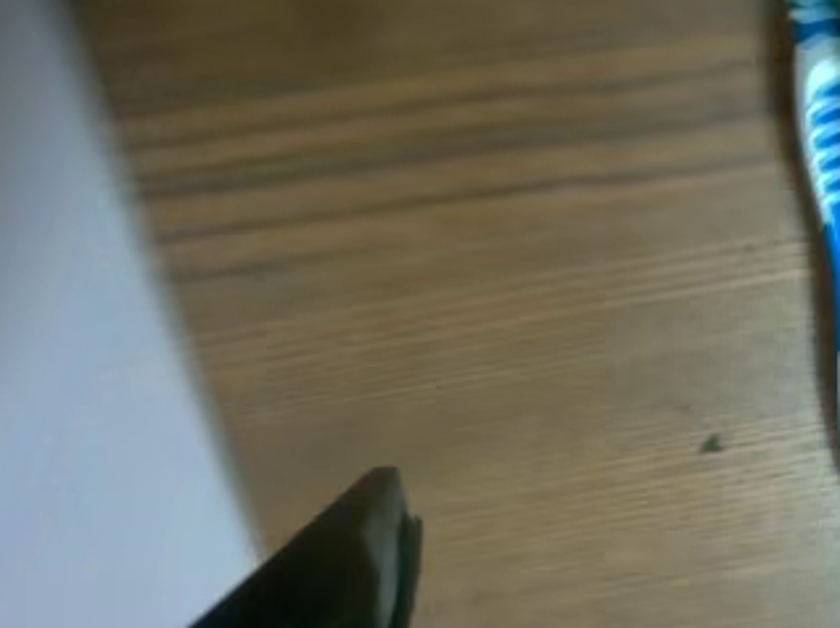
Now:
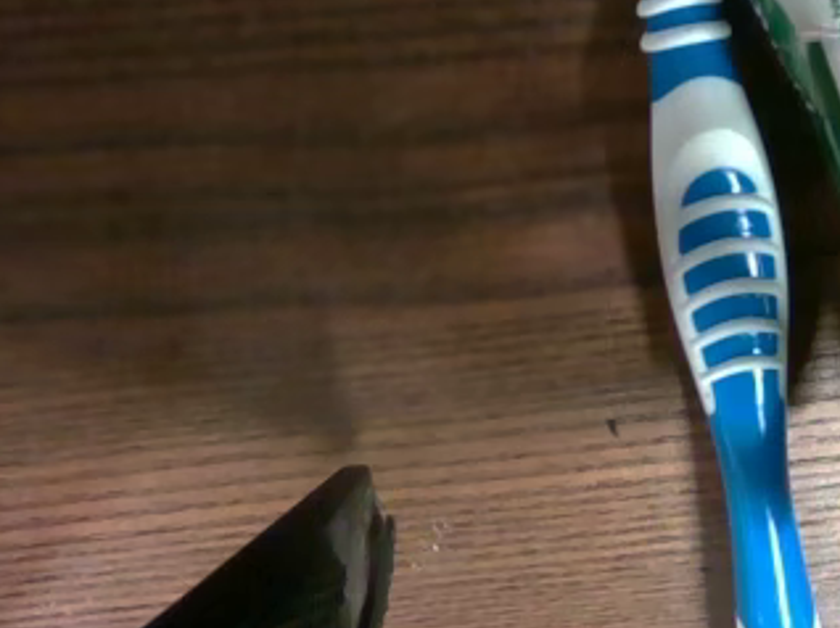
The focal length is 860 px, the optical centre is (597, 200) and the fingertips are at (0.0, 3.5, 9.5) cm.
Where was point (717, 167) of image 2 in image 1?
[832, 78]
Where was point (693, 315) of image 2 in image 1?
[818, 163]
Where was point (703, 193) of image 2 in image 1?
[825, 94]
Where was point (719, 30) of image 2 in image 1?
[830, 13]
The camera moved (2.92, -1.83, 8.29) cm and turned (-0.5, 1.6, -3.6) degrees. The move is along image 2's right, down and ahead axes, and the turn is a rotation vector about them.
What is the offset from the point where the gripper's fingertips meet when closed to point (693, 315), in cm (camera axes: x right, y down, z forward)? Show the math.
In image 1: (818, 163)
Lens distortion: small
Without the rotation = (818, 163) rotated by (0.5, -1.6, 3.6) degrees = (795, 169)
Shift in y = 169 - 315 = -146 px
Pixels from centre = 169 - 200 = -31 px
Depth = (focal length * move down - pixels from centre * move ahead) / shift = (860 * (-1.83) - (-31) * 8.29) / (-146) = (-1573.8 - (-256.99)) / (-146) = -1316.81 / (-146) = 9.0 cm
Right of the camera = (x - centre x) * depth / focal length = (693 - 597) * 9.0 / 860 = 1.0 cm
Down from the camera = (y - centre y) * depth / focal length = (315 - 200) * 9.0 / 860 = 1.2 cm
From the fingertips = (right, down, depth) - fingertips = (1.0, 1.2, 9.0) - (0.0, 3.5, 9.5) = (1.0, -2.3, -0.5) cm
Is that point where the fingertips would close? no
